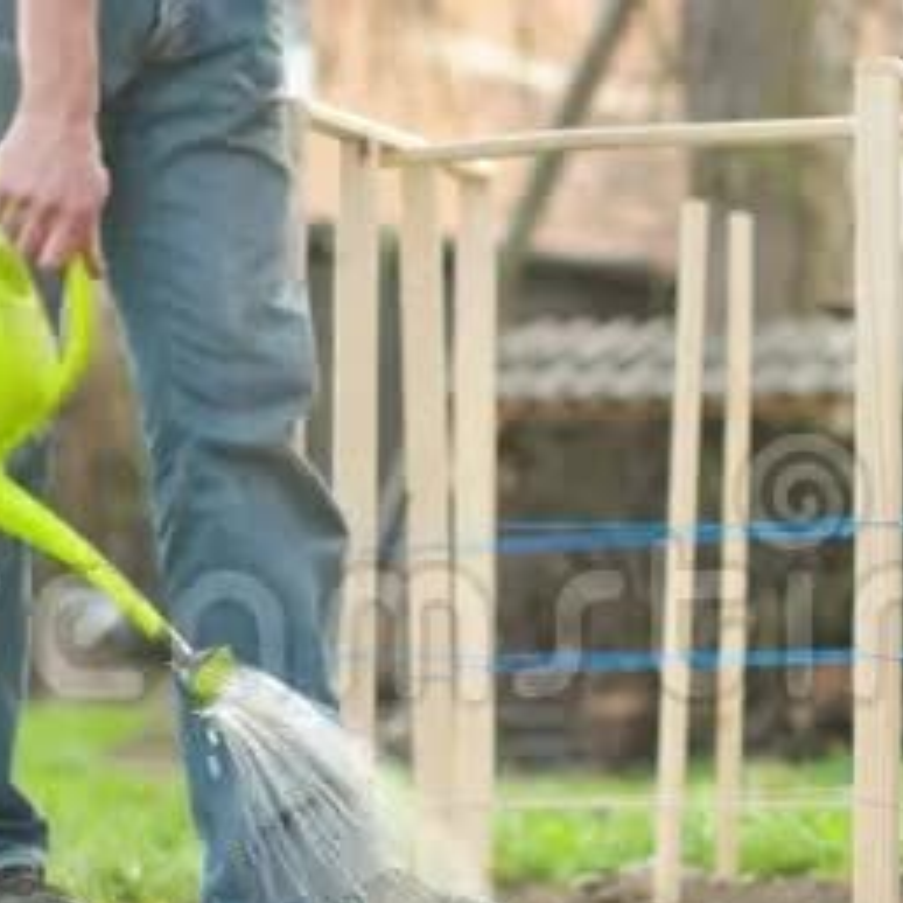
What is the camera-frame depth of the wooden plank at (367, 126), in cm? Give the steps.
Opposite edges: (294, 100), (425, 144)
Physical size across the line of sight ≈ 20.7 cm
Size in pixels = √((425 - 294)² + (144 - 100)²) = 138 px
Focal length ≈ 5890 px
Depth = focal length × physical size / size in pixels = 5890 × 20.7 / 138 = 883.5 cm
